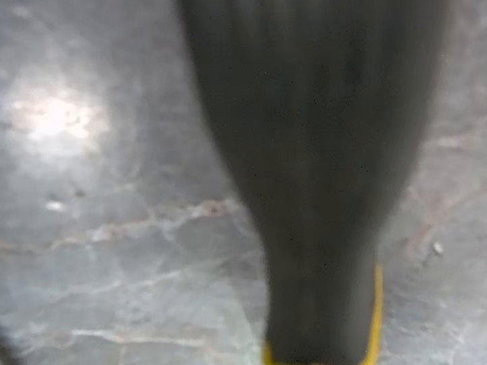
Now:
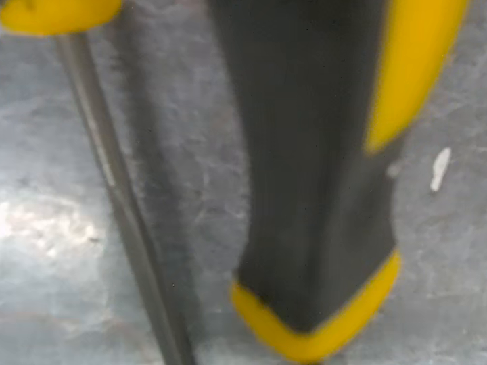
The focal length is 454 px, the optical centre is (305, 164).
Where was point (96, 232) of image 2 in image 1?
[255, 339]
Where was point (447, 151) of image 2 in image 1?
out of view
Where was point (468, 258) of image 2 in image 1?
out of view
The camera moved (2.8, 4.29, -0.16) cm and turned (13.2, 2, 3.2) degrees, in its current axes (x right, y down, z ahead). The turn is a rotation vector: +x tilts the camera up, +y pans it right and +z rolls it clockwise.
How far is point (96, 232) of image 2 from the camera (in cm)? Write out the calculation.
Same point in image 1: (255, 339)
Lens distortion: small, but non-square pixels can throw off triangulation
Depth by eye ≈ 8.4 cm
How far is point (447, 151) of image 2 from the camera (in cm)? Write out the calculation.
Same point in image 1: out of view, so can't triangulate
Depth by eye ≈ 9.1 cm
